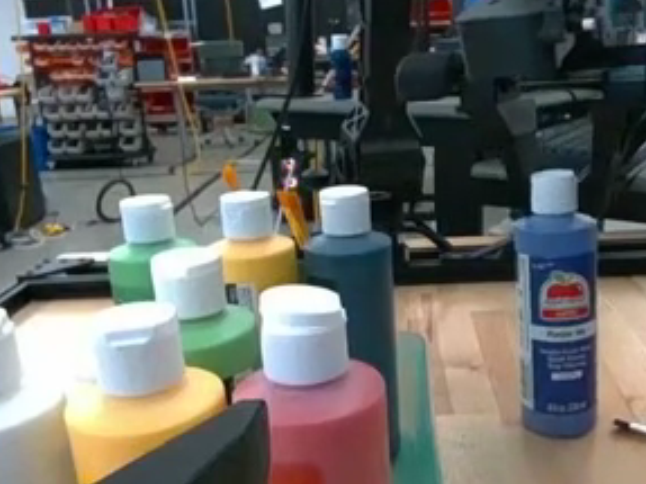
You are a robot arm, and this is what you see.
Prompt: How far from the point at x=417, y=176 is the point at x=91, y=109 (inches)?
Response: About 164 in

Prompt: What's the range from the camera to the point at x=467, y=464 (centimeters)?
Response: About 42 cm

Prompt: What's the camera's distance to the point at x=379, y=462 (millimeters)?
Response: About 237 mm

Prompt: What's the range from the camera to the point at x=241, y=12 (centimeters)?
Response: About 472 cm

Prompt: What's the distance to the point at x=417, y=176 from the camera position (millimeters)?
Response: About 730 mm

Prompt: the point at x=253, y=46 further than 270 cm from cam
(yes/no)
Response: Yes

